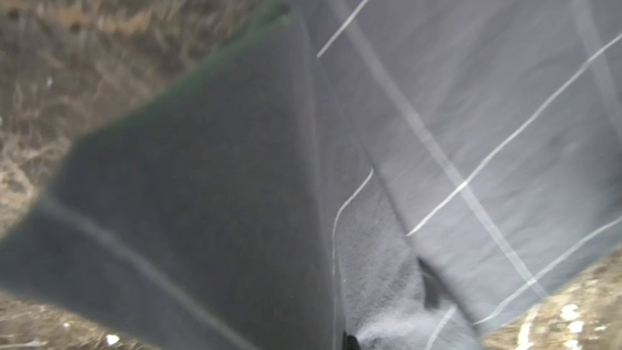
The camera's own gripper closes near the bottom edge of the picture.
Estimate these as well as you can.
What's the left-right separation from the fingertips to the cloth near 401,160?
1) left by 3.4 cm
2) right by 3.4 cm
2

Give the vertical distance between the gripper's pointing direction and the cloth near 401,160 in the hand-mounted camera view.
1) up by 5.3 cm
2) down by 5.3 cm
1

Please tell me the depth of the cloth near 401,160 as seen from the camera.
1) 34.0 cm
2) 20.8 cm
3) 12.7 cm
3

